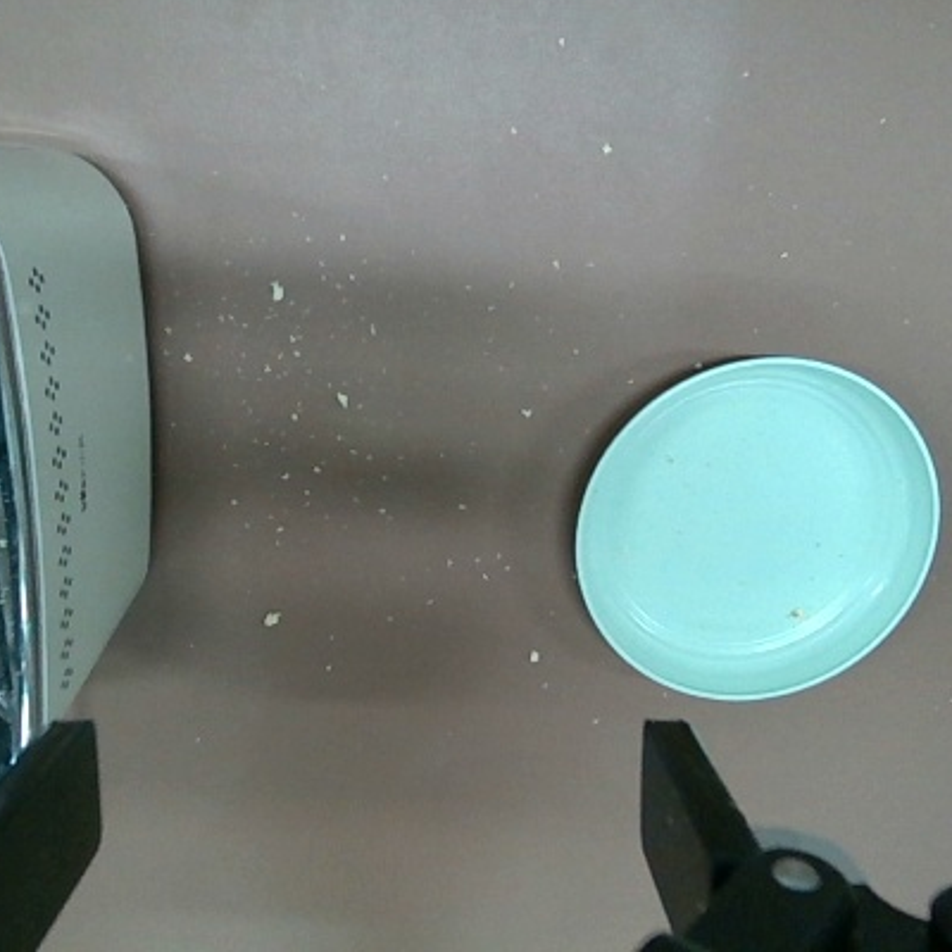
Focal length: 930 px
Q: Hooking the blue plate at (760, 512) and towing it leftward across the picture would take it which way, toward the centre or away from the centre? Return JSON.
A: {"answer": "toward the centre"}
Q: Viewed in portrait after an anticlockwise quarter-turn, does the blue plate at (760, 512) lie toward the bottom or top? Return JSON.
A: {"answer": "top"}
